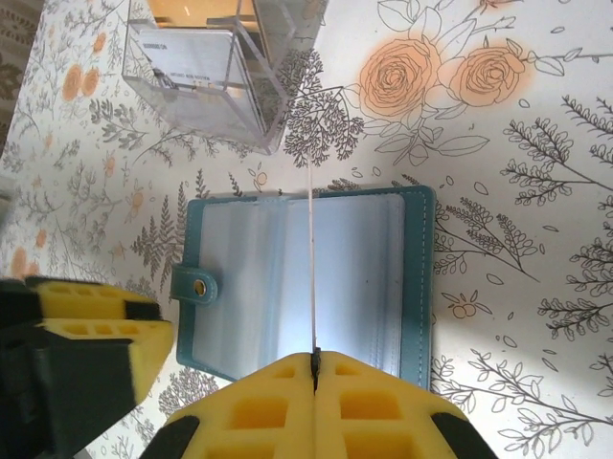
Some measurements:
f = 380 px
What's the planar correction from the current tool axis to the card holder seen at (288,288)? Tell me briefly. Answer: Go 11 mm to the left and 33 mm down.
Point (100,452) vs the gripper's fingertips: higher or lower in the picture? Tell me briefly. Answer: In the picture, point (100,452) appears lower than the gripper's fingertips.
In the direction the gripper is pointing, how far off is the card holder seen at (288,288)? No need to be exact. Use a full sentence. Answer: Only counting the approach direction, the card holder seen at (288,288) is forward of the fingertip plane by 86 mm.
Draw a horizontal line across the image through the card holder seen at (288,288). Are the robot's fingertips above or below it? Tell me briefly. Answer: In the image, the robot's fingertips are below the card holder seen at (288,288).
